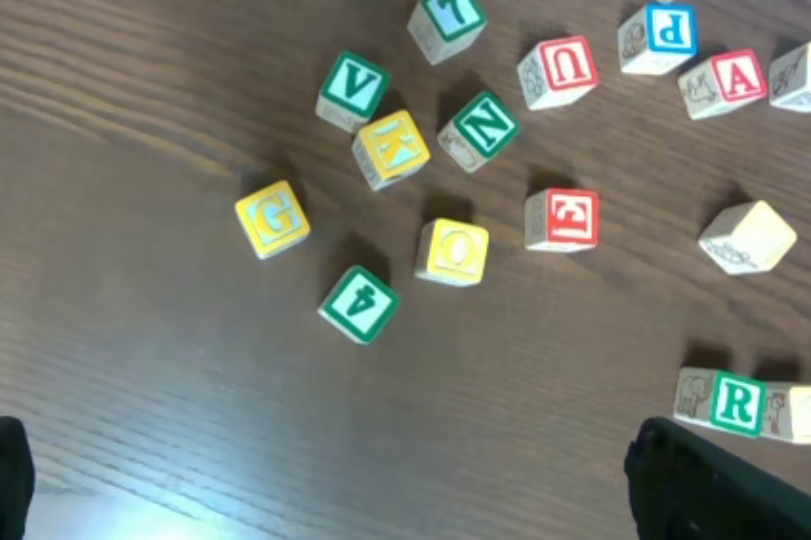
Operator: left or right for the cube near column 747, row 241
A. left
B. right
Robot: B
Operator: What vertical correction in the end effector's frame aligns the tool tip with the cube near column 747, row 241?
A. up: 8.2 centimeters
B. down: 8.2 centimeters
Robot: B
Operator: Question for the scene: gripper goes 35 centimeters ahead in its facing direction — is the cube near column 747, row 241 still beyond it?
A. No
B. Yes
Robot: A
